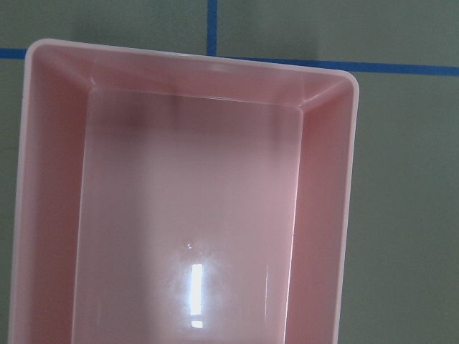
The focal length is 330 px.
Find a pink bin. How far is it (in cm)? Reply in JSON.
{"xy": [183, 179], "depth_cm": 34.5}
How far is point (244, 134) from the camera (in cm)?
34.9
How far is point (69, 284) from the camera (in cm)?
33.0
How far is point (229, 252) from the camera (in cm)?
35.2
